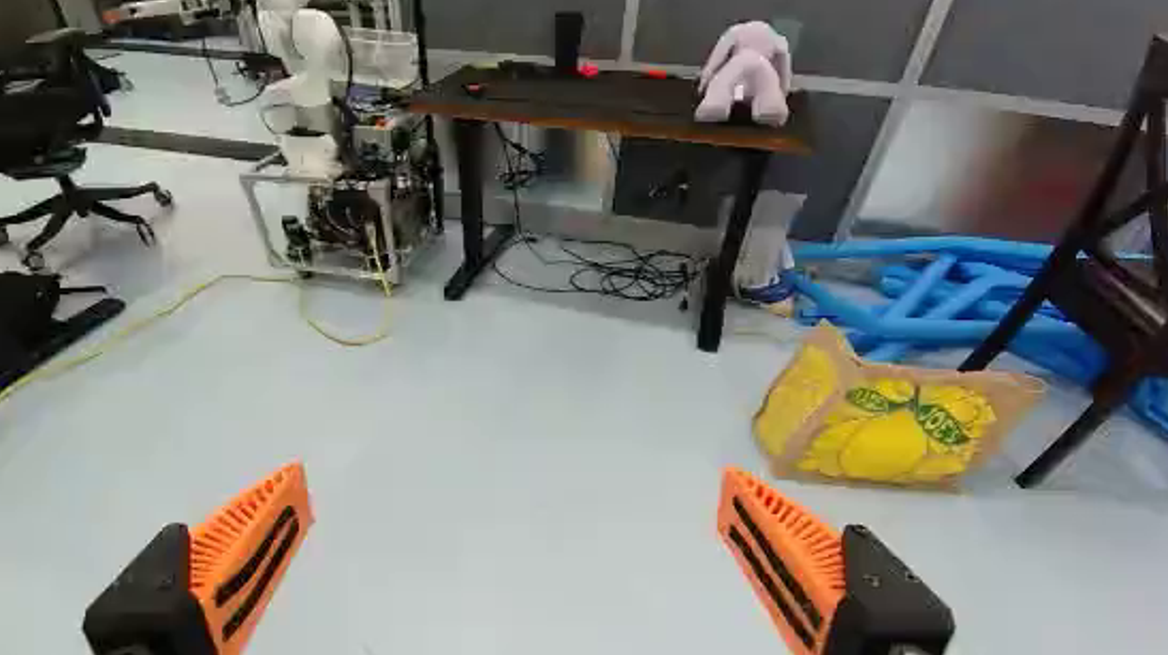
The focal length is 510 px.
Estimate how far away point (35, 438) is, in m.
1.327
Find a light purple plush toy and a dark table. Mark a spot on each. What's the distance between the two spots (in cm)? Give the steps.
Light purple plush toy: at (744, 69), depth ≈ 117.4 cm
Dark table: at (635, 101), depth ≈ 141.6 cm
Difference in the image plane ≈ 20.3 cm
Depth difference = 141.6 − 117.4 = 24.2 cm
Distance = √(difference in the image plane² + depth difference²) = √(20.3² + 24.2²) = 31.6 cm
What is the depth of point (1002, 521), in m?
1.138
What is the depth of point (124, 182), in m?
2.665
